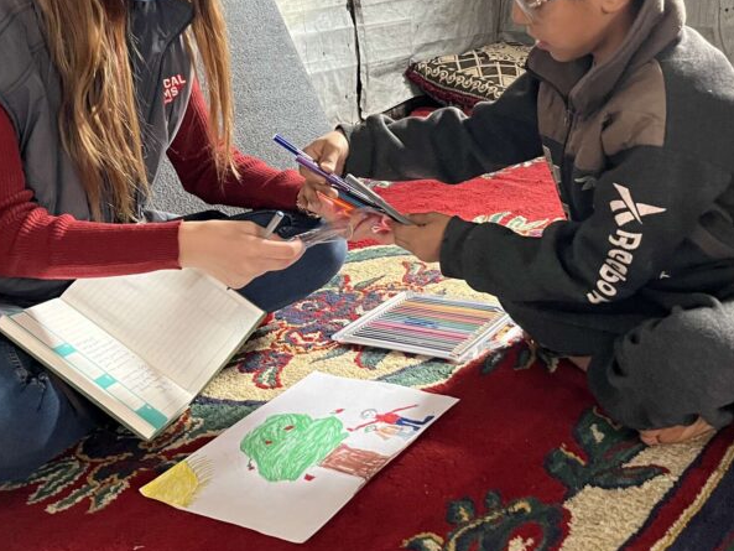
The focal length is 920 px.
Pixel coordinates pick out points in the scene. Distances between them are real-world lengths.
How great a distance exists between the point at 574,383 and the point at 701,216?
11.5 inches

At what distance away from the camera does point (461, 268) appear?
110 centimetres

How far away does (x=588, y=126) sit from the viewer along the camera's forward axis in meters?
1.06

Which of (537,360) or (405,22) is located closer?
(537,360)

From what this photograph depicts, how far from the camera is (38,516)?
3.46 feet

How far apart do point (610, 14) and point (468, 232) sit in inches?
12.1

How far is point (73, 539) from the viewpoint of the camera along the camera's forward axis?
1.00 metres

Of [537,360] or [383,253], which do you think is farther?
[383,253]

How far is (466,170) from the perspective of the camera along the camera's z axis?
1342 millimetres

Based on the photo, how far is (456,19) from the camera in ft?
10.6

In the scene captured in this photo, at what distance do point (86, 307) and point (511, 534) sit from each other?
57 cm

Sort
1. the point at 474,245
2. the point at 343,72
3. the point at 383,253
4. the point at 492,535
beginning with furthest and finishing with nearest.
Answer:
1. the point at 343,72
2. the point at 383,253
3. the point at 474,245
4. the point at 492,535

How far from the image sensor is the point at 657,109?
3.22 ft

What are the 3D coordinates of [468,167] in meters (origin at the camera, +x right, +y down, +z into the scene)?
(0.15, -0.16, 1.34)

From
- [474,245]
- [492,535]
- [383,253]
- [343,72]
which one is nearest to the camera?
[492,535]

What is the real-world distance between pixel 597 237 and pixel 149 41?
632 millimetres

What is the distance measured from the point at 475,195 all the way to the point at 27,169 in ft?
3.87

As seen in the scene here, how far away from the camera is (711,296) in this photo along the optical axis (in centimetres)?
105

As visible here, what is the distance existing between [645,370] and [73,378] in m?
0.64

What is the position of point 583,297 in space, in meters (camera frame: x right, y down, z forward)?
(0.25, 0.03, 1.06)

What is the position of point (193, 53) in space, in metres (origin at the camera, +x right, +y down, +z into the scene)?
(-0.24, -0.31, 1.29)

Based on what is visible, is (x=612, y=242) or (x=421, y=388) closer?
(x=612, y=242)

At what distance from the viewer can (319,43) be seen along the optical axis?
8.60 ft
